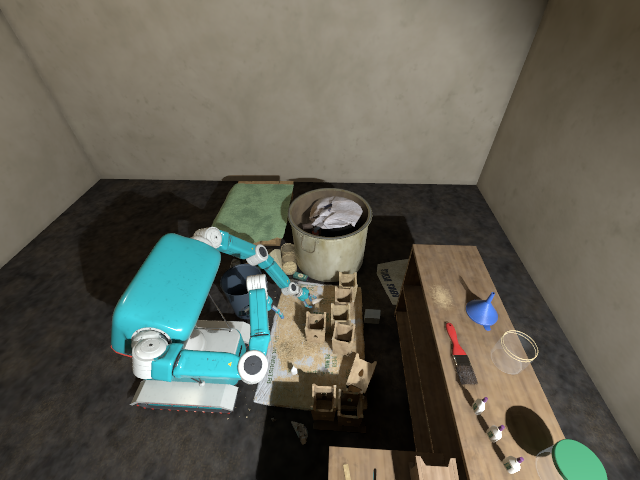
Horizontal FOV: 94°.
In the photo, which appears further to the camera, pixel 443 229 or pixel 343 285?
pixel 443 229

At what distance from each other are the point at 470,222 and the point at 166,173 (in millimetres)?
2899

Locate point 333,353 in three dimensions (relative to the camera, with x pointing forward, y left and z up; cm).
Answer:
(166.8, -7.5, -63.2)

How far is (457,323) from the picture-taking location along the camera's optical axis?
1.13 meters

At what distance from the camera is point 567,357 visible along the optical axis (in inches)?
64.60

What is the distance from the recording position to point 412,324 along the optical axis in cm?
145.9

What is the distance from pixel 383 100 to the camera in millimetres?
2430

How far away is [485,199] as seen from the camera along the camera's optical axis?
2.72 m

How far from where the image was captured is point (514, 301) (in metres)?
1.91

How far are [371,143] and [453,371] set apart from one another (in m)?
2.13

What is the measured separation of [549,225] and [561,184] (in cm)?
25.9

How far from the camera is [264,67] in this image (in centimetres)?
231.7

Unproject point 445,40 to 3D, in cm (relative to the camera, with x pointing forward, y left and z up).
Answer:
(213.2, -89.3, 142.0)

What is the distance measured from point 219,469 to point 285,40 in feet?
8.59

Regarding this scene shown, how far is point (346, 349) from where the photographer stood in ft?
5.25

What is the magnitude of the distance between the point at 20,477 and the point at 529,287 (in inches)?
112.89

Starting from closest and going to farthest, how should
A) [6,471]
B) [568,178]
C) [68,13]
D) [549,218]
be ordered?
[6,471], [568,178], [549,218], [68,13]

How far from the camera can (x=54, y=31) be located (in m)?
2.23

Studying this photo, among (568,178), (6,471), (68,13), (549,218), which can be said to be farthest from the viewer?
(68,13)

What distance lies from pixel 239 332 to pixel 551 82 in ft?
7.95

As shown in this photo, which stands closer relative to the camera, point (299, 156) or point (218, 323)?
point (218, 323)

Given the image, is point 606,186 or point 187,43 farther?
point 187,43

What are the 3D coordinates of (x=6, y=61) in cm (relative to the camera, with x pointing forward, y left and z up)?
(220.6, 230.9, 131.5)
